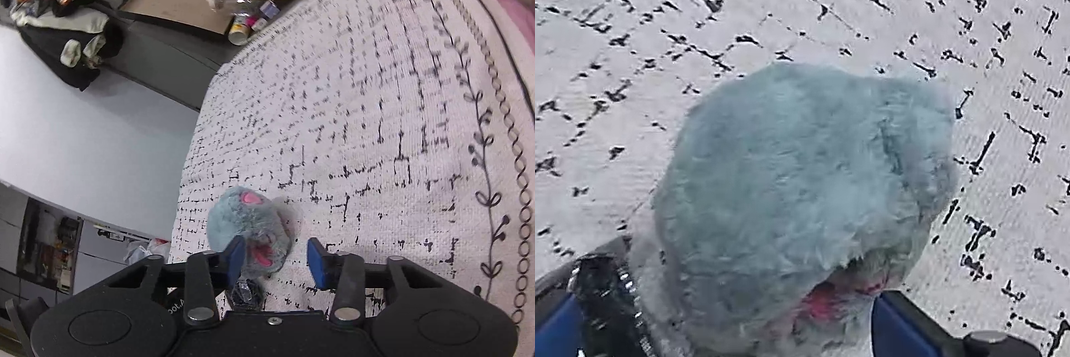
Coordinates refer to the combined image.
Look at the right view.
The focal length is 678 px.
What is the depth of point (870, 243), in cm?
18.0
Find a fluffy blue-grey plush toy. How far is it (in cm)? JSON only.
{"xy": [798, 210], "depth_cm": 17.5}
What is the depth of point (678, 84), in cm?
28.2
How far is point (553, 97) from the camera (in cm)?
27.4
